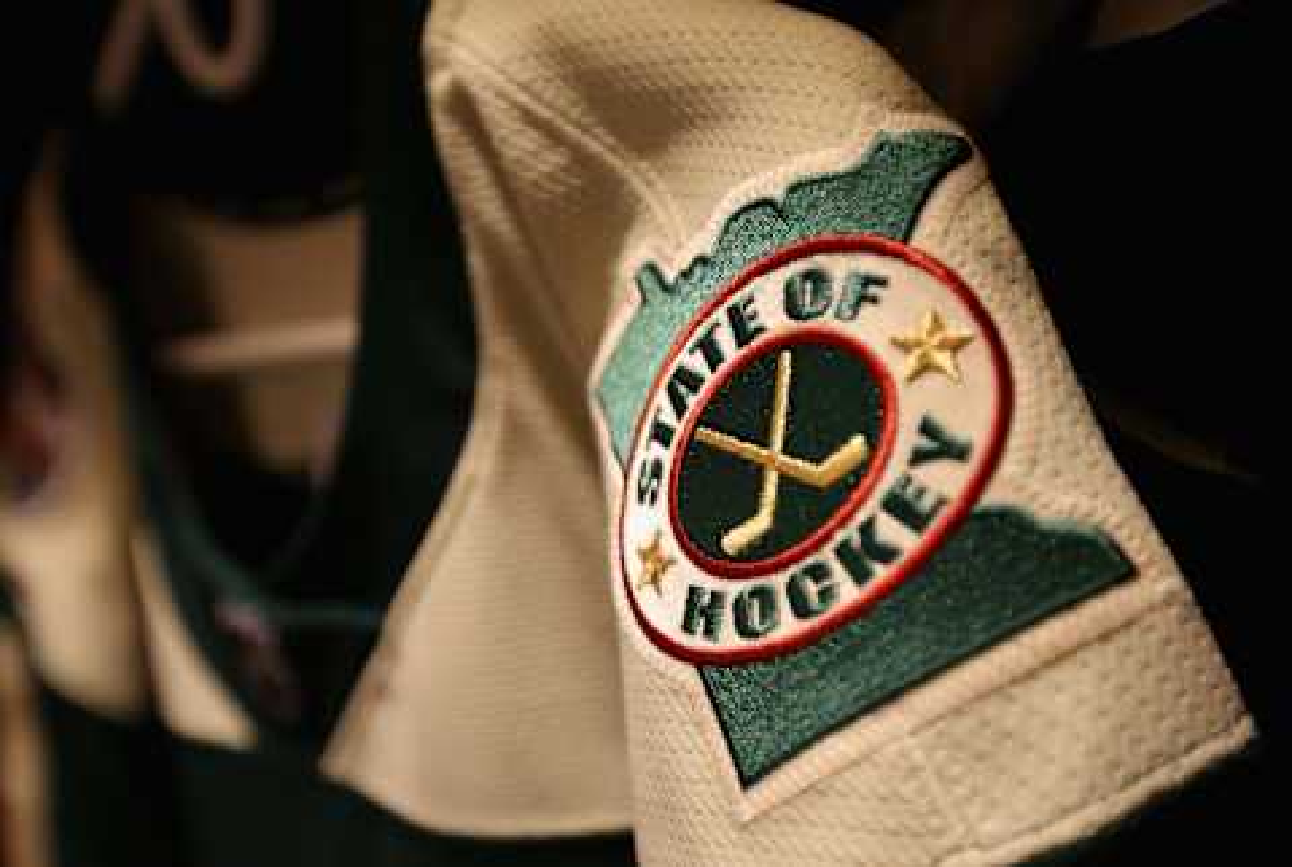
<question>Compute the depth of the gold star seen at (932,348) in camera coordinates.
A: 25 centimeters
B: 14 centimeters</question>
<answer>A</answer>
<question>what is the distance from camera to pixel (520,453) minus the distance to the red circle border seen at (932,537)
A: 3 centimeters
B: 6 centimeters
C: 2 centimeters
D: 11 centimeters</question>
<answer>D</answer>
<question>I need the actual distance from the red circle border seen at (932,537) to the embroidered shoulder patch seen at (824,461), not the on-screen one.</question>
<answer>2 centimeters</answer>
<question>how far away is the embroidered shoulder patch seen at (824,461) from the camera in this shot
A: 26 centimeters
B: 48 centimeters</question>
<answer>A</answer>
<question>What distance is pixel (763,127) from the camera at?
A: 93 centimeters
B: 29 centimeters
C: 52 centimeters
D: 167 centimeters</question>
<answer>B</answer>
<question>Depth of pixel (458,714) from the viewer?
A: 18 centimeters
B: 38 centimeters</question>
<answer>B</answer>
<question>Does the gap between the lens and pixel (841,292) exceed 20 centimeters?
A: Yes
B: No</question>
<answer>A</answer>
